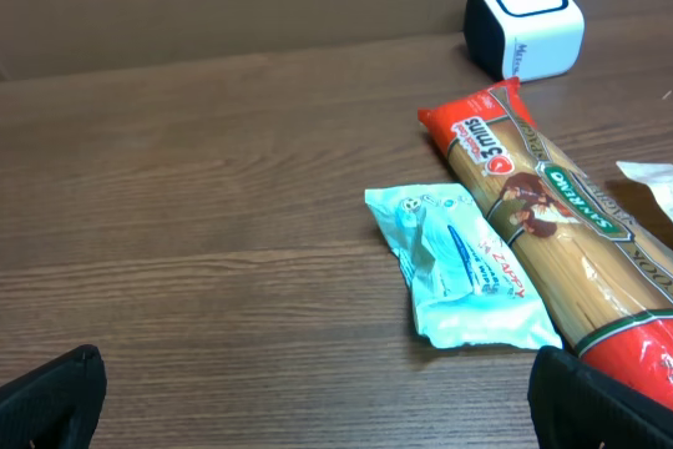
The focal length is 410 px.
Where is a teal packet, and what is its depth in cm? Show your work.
Pixel: (477, 303)
Endpoints: (410, 290), (509, 250)
Size in the image = √((509 − 410)² + (290 − 250)²) = 107 px
Actual size ≈ 6.7 cm
Depth = focal length × actual size / size in the image = 410 × 6.7 / 107 = 25.7 cm
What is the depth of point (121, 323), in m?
0.28
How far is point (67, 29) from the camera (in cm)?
59.5
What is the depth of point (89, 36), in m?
0.60
